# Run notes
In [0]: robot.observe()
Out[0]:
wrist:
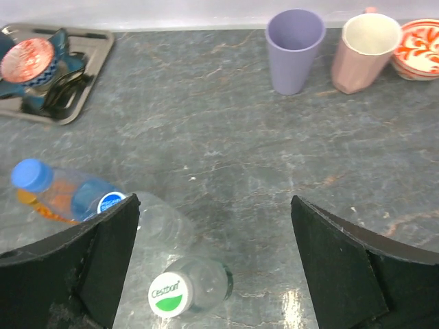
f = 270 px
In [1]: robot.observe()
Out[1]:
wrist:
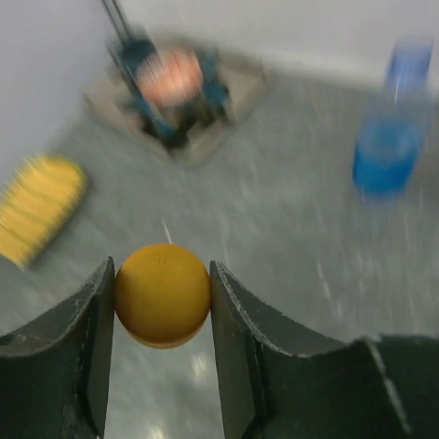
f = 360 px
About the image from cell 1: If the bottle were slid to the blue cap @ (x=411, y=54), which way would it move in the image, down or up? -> up
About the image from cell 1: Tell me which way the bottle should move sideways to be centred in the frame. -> left
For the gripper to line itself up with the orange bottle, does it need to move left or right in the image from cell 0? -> left
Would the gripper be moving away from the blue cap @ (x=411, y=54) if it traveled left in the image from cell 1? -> yes
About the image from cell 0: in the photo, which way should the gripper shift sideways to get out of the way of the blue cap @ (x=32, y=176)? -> right
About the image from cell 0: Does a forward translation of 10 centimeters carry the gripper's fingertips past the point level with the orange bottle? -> no
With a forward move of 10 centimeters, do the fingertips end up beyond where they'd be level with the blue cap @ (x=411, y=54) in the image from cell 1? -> no
